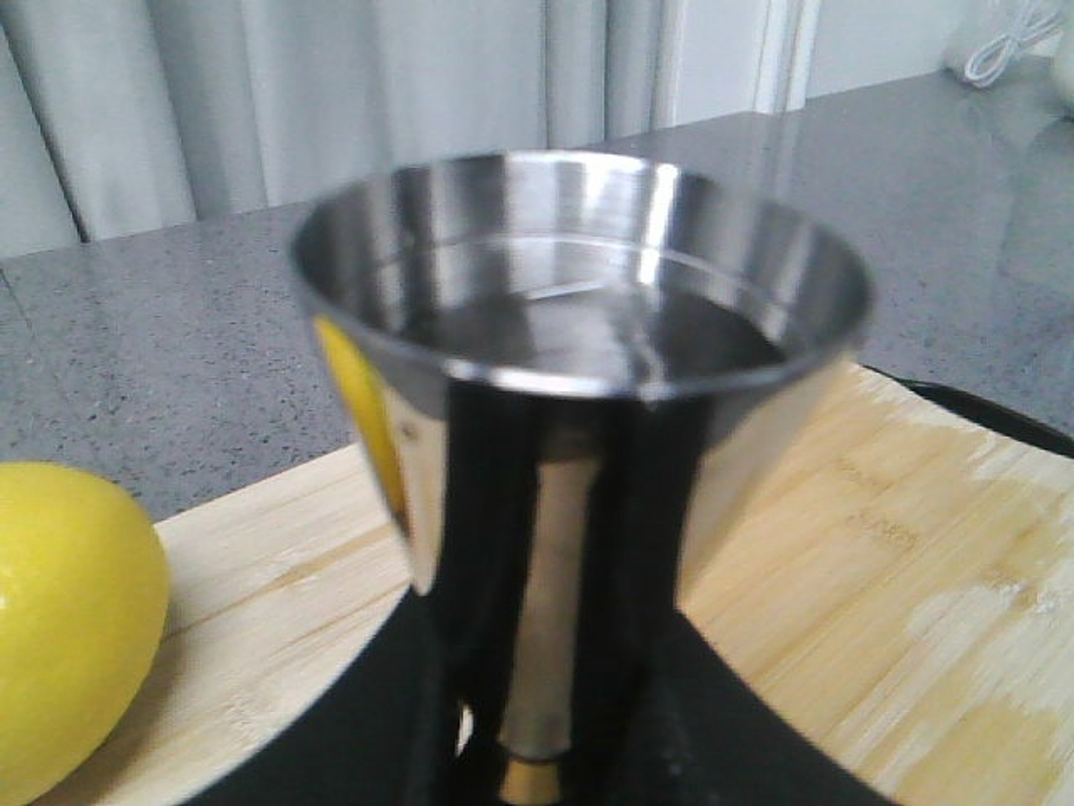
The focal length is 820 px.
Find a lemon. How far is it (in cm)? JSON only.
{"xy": [84, 566], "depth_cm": 17.2}
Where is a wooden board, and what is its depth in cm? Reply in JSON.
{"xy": [890, 588], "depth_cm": 24.4}
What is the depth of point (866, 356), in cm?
40.4
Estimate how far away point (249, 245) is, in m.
0.513
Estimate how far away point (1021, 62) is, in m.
0.997
